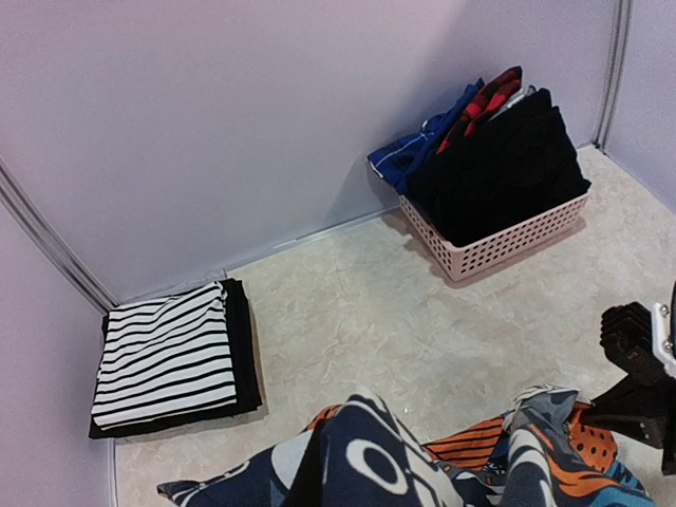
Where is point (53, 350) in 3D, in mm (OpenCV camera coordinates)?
(-446, 161, 433)

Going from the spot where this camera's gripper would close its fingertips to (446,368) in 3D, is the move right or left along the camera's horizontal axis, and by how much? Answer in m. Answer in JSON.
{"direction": "right", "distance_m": 0.144}

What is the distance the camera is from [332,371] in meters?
0.467

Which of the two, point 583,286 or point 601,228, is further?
point 601,228

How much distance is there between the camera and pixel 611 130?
0.673 metres

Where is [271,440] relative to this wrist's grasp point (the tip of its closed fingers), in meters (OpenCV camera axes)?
(-0.081, 0.194, 0.318)

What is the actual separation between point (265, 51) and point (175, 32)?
124 millimetres

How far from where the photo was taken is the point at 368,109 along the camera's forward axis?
528 mm

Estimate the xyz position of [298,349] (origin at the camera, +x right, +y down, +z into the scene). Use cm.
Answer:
(-5.3, 14.4, 49.9)

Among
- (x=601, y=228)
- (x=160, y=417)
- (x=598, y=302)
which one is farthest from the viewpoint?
(x=601, y=228)

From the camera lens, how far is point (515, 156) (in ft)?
1.571

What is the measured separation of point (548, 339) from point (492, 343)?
0.273 feet

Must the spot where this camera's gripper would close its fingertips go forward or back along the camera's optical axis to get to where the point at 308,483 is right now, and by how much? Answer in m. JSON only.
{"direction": "back", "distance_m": 0.031}

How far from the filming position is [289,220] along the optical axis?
2.066 feet

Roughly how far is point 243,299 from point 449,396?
32.3 centimetres

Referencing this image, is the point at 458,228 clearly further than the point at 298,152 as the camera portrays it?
No

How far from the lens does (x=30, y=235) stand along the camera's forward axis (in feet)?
1.483

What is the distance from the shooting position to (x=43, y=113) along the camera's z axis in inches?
14.46

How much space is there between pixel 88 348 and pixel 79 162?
32.9cm

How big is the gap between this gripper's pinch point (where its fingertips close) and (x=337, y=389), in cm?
37.8

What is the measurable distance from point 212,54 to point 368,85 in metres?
0.230

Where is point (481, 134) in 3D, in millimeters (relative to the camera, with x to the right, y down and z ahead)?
(207, -161, 465)

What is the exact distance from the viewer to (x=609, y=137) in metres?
0.686

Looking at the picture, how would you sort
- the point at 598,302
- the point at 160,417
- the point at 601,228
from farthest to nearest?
the point at 601,228, the point at 598,302, the point at 160,417

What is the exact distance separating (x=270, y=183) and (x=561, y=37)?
2.005ft

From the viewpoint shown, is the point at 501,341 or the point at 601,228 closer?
the point at 501,341

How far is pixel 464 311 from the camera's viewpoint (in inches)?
19.20
